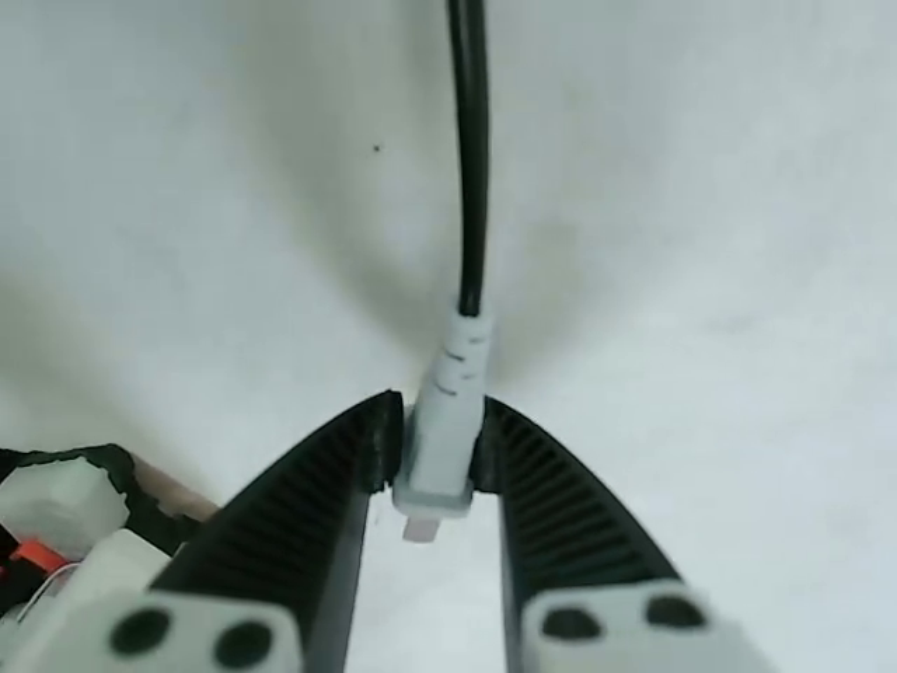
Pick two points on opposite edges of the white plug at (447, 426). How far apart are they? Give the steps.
True size ≈ 1.4 cm
Edges: (409, 421), (480, 431)
Apparent size = √((480 - 409)² + (431 - 421)²) = 72 px
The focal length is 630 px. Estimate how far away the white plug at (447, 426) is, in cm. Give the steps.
Depth = focal length × true size / apparent size = 630 × 1.4 / 72 = 12.2 cm
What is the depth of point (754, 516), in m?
0.13
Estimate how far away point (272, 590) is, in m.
0.08
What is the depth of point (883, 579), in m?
0.13
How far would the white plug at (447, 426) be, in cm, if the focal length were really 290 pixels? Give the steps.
Depth = focal length × true size / apparent size = 290 × 1.4 / 72 = 5.6 cm
